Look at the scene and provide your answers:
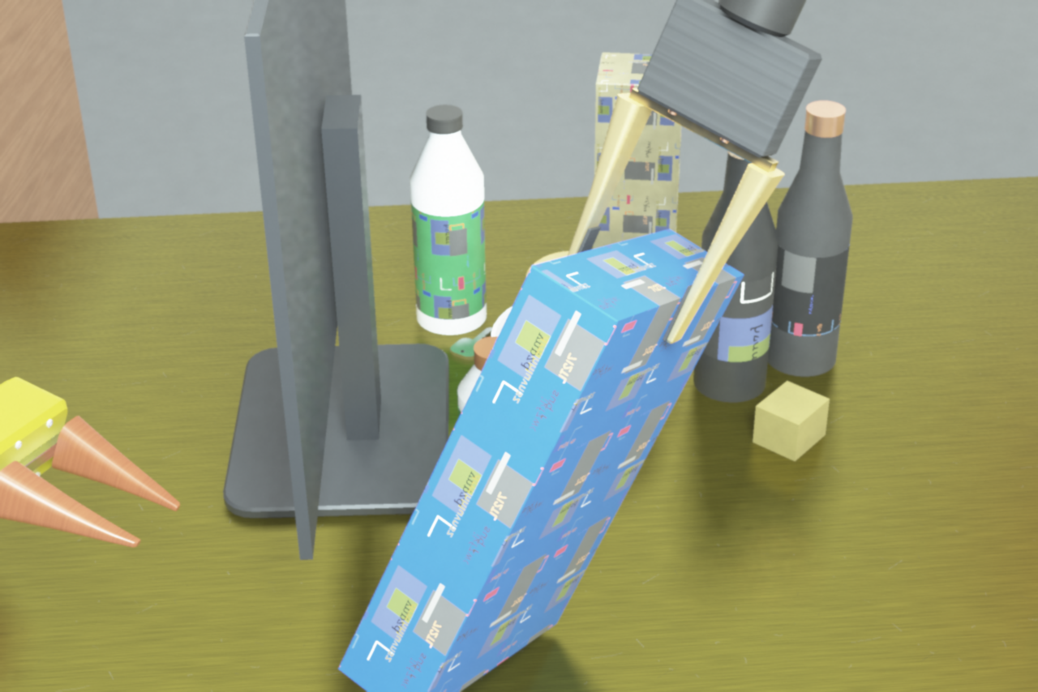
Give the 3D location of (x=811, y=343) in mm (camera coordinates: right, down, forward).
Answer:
(241, -2, 1365)

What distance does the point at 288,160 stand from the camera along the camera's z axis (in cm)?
95.1

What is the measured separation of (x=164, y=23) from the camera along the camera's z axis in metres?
3.910

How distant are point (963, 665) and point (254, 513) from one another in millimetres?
517

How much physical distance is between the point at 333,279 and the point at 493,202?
1.419 ft

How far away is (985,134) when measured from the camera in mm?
3389

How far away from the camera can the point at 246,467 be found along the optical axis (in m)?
1.270

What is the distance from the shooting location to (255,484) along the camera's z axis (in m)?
1.251

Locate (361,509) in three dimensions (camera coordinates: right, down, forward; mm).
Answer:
(-117, 122, 1230)

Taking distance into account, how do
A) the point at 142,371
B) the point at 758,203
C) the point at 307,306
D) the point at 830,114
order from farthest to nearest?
the point at 142,371 → the point at 830,114 → the point at 307,306 → the point at 758,203

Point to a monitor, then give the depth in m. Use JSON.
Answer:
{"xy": [322, 299], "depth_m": 1.138}

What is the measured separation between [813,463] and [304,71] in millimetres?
507

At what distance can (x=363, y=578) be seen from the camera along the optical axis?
3.860 ft

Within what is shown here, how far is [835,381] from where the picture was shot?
1377mm

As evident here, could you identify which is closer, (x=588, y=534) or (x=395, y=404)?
(x=588, y=534)

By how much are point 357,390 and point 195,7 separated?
2.926m

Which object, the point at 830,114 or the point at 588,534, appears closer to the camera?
the point at 588,534

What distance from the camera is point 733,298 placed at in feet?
4.259
